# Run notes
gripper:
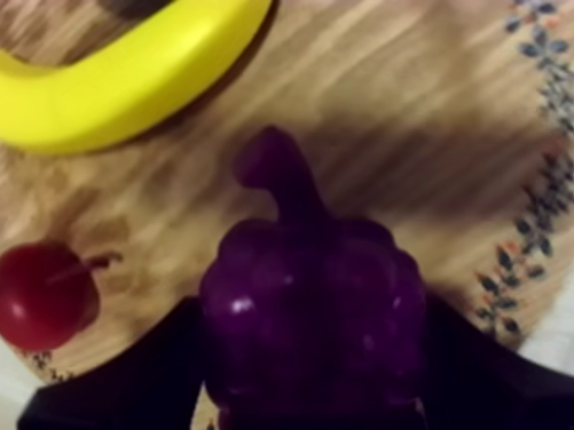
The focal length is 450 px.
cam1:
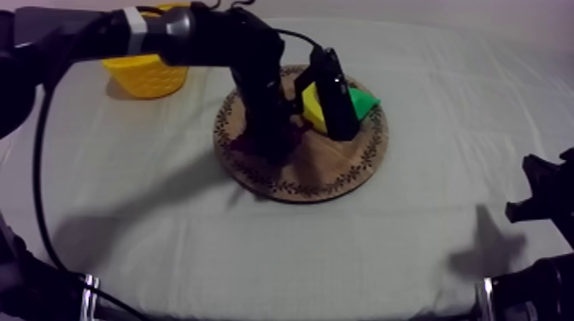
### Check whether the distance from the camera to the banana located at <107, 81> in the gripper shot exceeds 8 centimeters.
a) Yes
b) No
a) Yes

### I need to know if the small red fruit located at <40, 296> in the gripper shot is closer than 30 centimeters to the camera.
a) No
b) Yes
b) Yes

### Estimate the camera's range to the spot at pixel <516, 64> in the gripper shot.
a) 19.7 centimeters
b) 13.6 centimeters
b) 13.6 centimeters

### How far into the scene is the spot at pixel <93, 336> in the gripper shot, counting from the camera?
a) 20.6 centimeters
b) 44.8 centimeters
a) 20.6 centimeters

